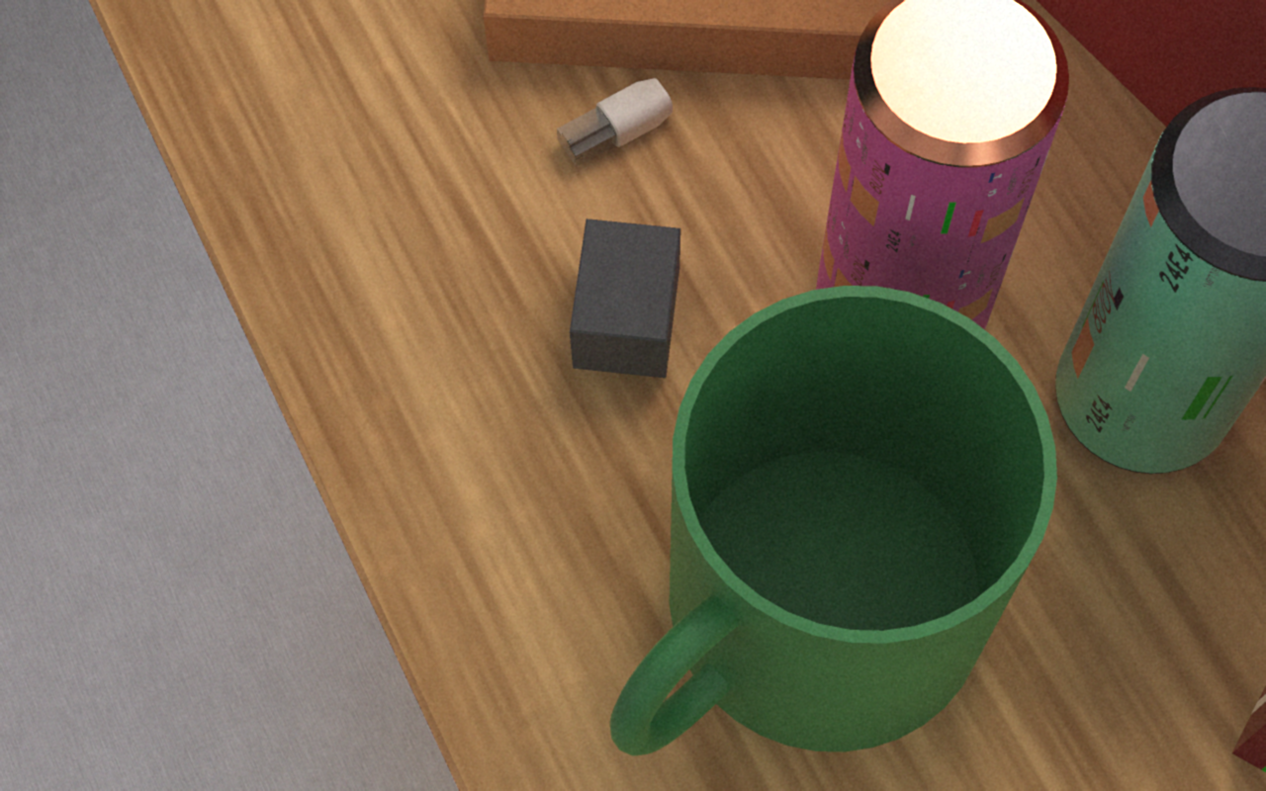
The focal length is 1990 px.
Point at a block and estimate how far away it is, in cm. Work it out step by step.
Pixel: (625, 298)
Opposite edges: (615, 372), (633, 224)
Span in the image = √((633 - 615)² + (372 - 224)²) = 149 px
True span ≈ 4.4 cm
Distance from the camera = focal length × true span / span in the image = 1990 × 4.4 / 149 = 58.8 cm
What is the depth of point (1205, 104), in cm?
48.3
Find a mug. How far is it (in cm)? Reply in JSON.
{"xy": [842, 522], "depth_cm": 57.8}
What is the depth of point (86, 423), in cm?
161.5
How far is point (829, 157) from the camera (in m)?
0.631
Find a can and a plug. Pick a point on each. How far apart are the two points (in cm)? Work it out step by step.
Can: pixel (943, 148), depth ≈ 47.9 cm
Plug: pixel (615, 121), depth ≈ 62.2 cm
Gap across the image ≈ 8.4 cm
Depth gap = 62.2 - 47.9 = 14.3 cm
Distance = √(gap across the image² + depth gap²) = √(8.4² + 14.3²) = 16.6 cm
